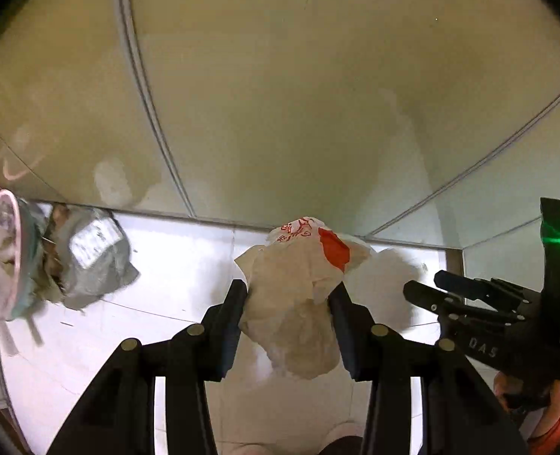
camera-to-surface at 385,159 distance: 21.7 cm
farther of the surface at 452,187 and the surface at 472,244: The surface at 472,244
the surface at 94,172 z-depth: 26.2 cm
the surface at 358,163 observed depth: 23.2 cm
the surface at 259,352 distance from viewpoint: 40.4 cm
